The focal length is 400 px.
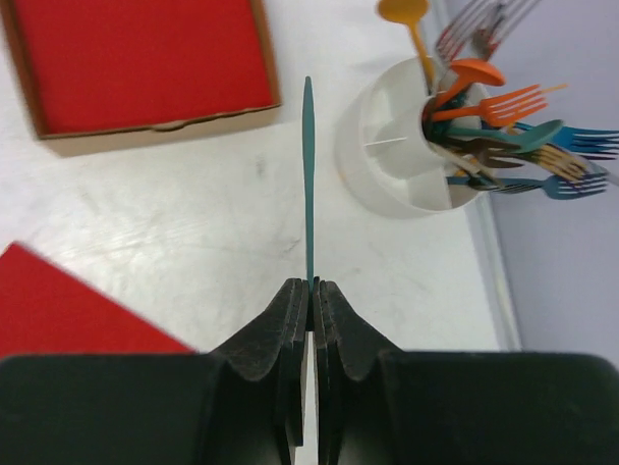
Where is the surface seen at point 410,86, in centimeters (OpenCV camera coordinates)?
(9.8, -14.1, 38.6)

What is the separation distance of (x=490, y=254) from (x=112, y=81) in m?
0.464

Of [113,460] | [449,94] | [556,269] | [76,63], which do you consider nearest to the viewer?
[113,460]

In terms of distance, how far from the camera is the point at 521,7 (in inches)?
17.11

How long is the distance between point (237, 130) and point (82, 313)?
0.231 metres

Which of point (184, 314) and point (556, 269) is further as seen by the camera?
point (556, 269)

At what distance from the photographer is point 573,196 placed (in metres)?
0.330

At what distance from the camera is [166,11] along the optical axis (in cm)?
37.6

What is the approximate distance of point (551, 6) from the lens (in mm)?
403

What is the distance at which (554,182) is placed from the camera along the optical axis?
0.320 metres

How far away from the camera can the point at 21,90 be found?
0.317 meters

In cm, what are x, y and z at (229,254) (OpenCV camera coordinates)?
(-8.2, 2.2, 41.2)

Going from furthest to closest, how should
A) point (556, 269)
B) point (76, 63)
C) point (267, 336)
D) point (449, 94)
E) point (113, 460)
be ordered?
point (556, 269) → point (76, 63) → point (449, 94) → point (267, 336) → point (113, 460)

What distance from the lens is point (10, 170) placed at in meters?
0.364

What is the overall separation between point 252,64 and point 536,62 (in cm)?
30.8

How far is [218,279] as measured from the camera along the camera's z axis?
40.8 centimetres

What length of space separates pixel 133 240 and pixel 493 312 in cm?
42.3

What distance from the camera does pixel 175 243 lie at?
1.310ft

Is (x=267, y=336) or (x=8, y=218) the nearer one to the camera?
(x=267, y=336)

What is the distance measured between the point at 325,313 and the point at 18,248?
372 mm

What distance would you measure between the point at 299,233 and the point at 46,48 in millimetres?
286

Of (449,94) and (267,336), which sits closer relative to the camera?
(267,336)

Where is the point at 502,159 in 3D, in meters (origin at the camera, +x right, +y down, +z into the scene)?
(0.151, -0.057, 0.312)
